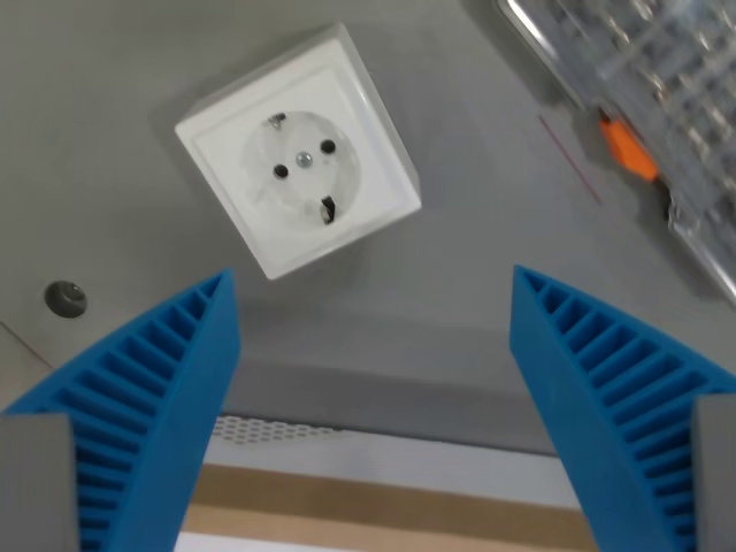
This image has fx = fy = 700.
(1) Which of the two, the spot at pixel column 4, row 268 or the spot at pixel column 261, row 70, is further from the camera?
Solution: the spot at pixel column 4, row 268
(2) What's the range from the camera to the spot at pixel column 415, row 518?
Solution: about 28.0 cm
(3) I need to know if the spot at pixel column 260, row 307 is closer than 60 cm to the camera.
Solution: yes
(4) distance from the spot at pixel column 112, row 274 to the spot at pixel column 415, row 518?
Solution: about 16.0 cm
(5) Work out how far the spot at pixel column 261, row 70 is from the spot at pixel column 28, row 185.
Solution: about 10.7 cm
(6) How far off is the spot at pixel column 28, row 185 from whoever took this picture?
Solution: about 27.8 cm
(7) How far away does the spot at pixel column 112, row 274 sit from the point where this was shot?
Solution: about 29.4 cm
